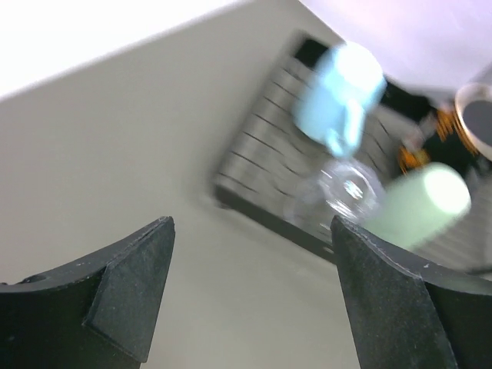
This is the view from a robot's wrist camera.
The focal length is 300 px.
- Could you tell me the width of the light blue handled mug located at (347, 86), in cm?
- Best guess: 8 centimetres.
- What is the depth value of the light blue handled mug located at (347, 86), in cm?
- Roughly 35 centimetres from the viewpoint.
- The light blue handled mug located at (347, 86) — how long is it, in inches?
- 5 inches.
